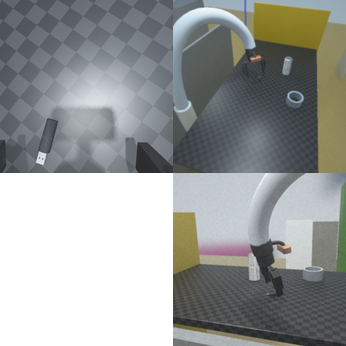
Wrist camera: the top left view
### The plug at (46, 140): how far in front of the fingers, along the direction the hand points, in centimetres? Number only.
3.5

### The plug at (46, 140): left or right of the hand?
left

